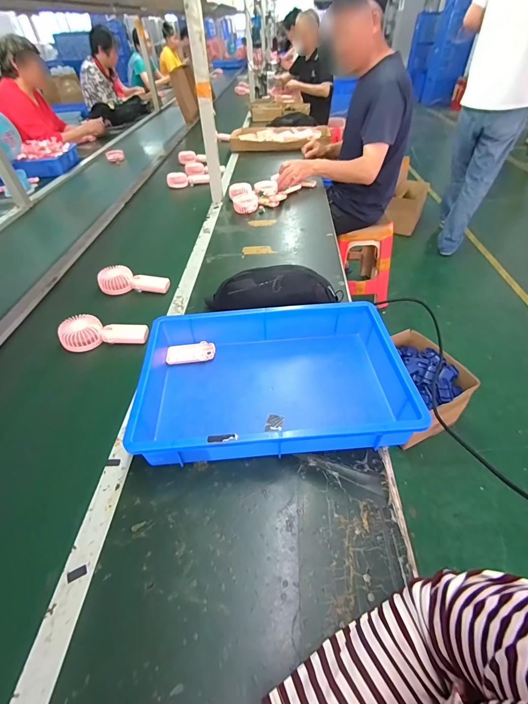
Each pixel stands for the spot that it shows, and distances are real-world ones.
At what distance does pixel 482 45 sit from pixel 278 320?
7.318 feet

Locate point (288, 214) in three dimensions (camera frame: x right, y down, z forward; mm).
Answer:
(87, -486, 1141)

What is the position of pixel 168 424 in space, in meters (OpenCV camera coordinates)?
(-0.158, 0.119, 0.536)

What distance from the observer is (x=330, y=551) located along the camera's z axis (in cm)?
41.5

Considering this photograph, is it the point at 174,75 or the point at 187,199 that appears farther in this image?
the point at 174,75

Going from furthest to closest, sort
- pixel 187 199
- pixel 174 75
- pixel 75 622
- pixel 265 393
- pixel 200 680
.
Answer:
pixel 174 75 > pixel 187 199 > pixel 265 393 > pixel 75 622 > pixel 200 680

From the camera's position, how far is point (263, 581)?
1.285 feet

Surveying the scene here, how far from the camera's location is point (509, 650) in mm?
214

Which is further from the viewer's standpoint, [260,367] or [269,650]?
[260,367]

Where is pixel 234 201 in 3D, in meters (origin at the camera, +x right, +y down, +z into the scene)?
(-0.105, -0.531, 1.141)

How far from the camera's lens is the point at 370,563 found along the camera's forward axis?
404 mm

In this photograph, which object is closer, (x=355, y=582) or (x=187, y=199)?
(x=355, y=582)

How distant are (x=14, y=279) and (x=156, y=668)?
1.293m

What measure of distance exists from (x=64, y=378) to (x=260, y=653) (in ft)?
1.831

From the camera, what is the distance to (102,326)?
71.0cm

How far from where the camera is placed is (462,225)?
81.04 inches

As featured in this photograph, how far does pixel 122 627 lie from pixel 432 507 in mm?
1059

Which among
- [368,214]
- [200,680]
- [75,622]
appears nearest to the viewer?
[200,680]

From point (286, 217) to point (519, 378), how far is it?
1.233 metres

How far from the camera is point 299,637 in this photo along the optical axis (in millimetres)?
356

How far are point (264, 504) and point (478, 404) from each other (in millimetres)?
1245

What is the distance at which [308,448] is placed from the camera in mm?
504

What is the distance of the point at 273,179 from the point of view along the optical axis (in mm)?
1235
